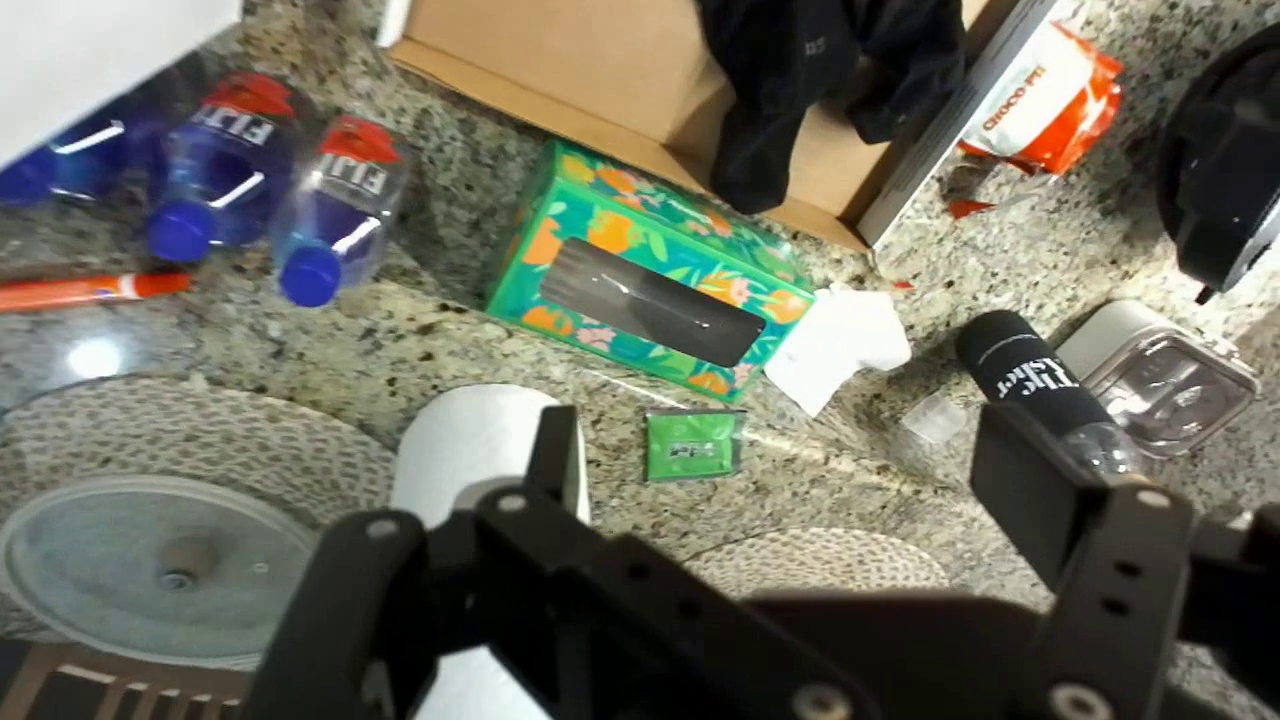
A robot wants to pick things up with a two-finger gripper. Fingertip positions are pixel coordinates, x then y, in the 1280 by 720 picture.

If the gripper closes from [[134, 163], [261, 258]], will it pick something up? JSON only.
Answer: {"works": true}

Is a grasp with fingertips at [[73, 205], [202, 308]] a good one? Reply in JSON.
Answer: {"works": false, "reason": "misses"}

